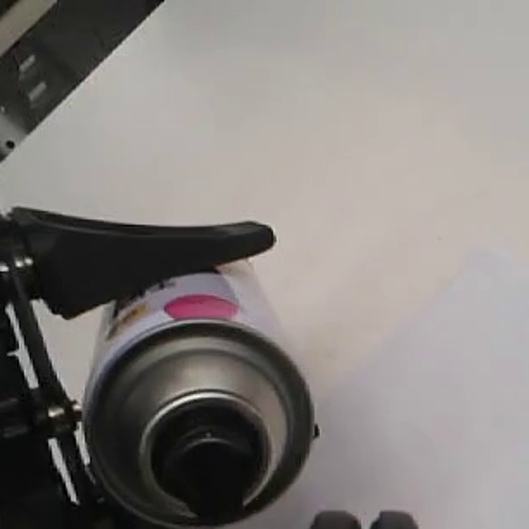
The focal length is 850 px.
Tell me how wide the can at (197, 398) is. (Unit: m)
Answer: Around 0.061 meters, I'd say.
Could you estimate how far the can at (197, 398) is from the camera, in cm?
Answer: About 22.6 centimeters from the camera.
